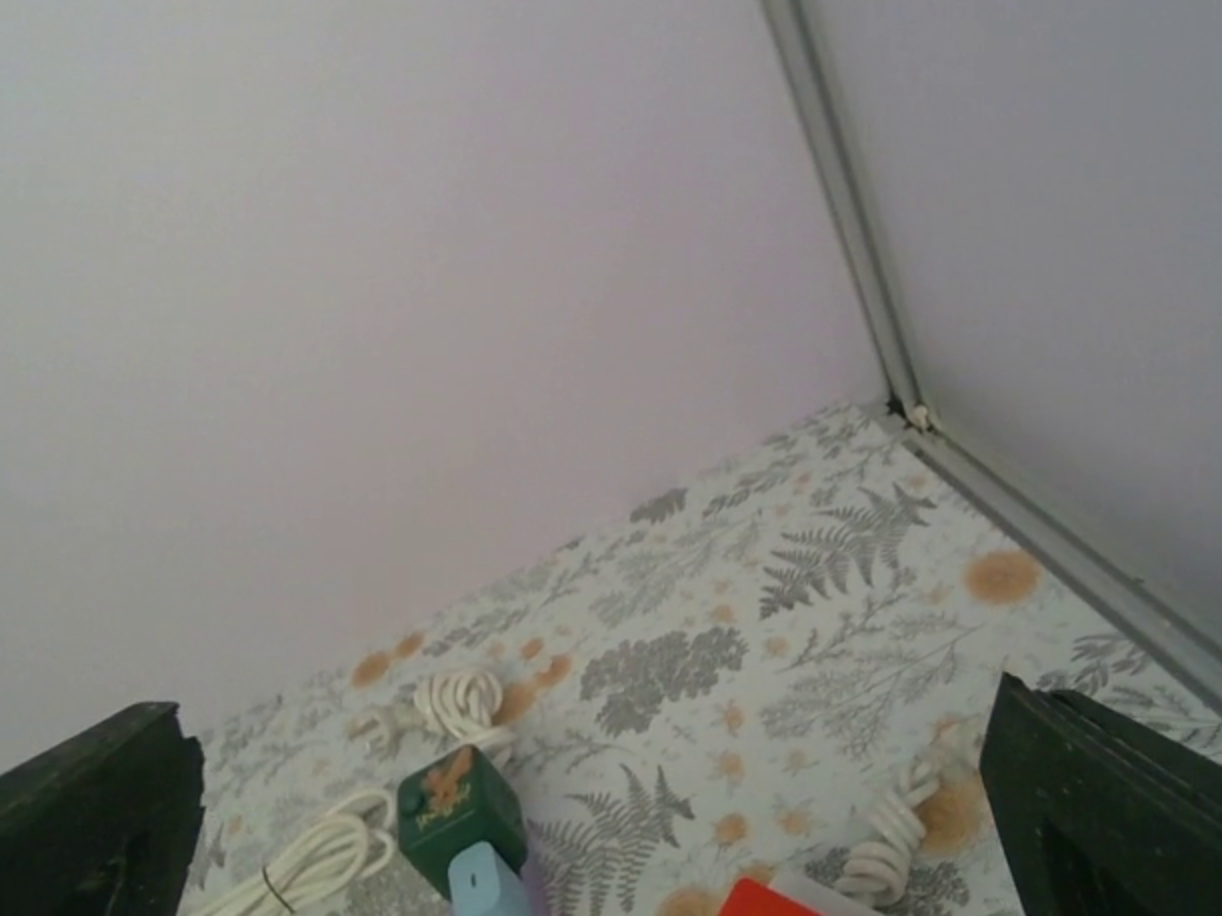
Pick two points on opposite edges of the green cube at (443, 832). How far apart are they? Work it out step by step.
Real span ≈ 7.3 cm
Endpoints: (402, 853), (515, 797)
Span in pixels = √((515 - 402)² + (853 - 797)²) = 126 px
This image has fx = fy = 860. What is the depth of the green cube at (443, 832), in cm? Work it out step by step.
Depth = focal length · real span / span in pixels = 860 · 7.3 / 126 = 49.8 cm
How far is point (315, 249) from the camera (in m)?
0.638
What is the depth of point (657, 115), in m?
0.645
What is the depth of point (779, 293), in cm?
73.3
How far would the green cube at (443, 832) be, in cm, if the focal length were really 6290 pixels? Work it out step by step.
Depth = focal length · real span / span in pixels = 6290 · 7.3 / 126 = 364.4 cm
